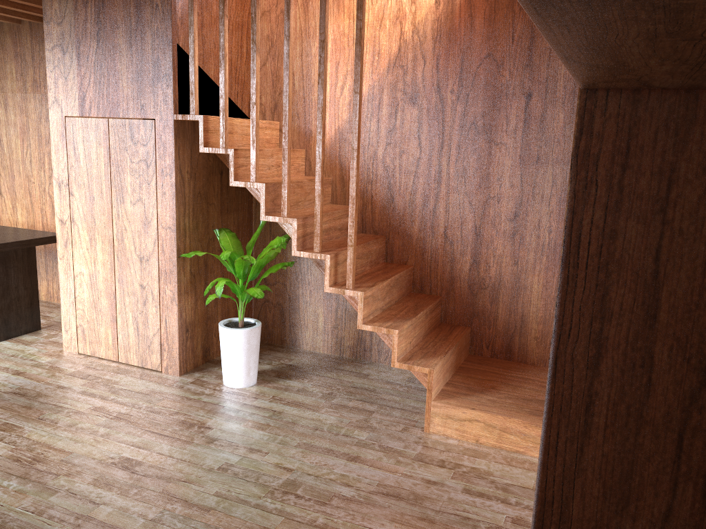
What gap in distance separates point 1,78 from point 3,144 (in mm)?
546

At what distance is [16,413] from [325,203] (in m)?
2.14

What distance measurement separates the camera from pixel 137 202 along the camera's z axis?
146 inches

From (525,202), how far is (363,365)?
1.51m

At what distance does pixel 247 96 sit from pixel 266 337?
5.67 feet

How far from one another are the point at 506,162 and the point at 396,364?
1380 mm

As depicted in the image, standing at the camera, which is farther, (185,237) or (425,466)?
(185,237)

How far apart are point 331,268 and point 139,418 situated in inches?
50.7

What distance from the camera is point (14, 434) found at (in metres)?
3.00

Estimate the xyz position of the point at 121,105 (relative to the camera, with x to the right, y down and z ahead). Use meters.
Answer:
(-1.43, -0.96, 3.63)

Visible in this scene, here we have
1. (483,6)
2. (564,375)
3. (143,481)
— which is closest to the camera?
(564,375)

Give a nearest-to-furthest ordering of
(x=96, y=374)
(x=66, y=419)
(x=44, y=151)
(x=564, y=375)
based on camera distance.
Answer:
(x=564, y=375)
(x=66, y=419)
(x=96, y=374)
(x=44, y=151)

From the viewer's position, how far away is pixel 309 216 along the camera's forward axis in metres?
3.42

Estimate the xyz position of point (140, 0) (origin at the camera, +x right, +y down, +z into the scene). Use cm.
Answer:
(-126, -151, 345)

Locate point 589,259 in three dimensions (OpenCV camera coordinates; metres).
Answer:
(0.13, 0.00, 0.34)

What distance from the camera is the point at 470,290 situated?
12.6 feet

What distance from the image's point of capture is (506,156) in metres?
3.62

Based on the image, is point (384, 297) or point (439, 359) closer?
point (439, 359)

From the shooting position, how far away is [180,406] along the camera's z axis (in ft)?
11.1

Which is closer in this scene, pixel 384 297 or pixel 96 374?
pixel 384 297

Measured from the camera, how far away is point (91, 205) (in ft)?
12.7

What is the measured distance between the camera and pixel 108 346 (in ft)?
13.1

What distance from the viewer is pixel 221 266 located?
4095mm
